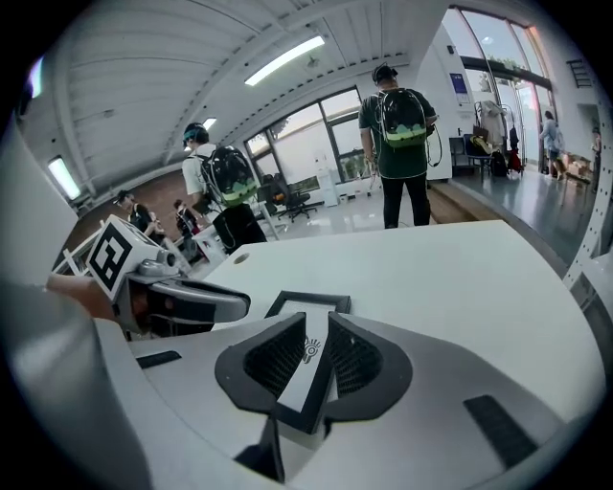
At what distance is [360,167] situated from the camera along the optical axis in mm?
3290

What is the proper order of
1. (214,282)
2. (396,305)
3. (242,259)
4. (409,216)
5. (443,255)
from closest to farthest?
1. (396,305)
2. (443,255)
3. (214,282)
4. (242,259)
5. (409,216)

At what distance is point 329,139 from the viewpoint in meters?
3.136

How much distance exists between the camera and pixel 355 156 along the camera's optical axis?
125.26 inches

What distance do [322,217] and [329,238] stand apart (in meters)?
2.674

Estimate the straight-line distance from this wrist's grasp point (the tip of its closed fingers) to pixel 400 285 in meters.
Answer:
0.158

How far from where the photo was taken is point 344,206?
313.7cm

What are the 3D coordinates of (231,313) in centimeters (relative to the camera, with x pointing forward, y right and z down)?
(14.1, -9.2, 7.8)

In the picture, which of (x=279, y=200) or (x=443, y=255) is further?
(x=279, y=200)

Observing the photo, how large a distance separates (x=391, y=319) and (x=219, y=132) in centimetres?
523.1

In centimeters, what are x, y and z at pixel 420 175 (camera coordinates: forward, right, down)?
(101.9, 92.3, -59.3)

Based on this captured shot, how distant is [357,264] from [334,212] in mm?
2834

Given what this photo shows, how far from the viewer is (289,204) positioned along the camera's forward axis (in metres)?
3.384

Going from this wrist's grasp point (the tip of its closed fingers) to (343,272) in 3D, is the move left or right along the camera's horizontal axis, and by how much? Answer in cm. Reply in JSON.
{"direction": "right", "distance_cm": 6.1}

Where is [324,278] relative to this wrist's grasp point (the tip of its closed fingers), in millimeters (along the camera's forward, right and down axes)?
(153, 27, 9)

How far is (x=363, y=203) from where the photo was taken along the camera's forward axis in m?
2.908

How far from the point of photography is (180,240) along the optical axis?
2905 millimetres

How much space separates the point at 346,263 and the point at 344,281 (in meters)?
0.046

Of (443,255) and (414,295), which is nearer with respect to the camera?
(414,295)

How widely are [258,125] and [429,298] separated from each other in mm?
4976

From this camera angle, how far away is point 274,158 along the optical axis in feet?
12.725

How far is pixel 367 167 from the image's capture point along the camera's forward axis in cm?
322.5

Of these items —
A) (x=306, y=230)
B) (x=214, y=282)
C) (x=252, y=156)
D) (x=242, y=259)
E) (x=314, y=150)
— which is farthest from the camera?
(x=252, y=156)

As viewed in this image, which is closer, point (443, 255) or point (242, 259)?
point (443, 255)

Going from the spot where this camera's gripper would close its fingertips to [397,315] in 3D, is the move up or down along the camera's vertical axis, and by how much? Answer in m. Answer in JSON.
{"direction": "down", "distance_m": 0.037}

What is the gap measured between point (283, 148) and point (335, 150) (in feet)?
4.923

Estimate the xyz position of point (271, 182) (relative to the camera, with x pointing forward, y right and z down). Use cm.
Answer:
(354.7, -108.5, -161.7)
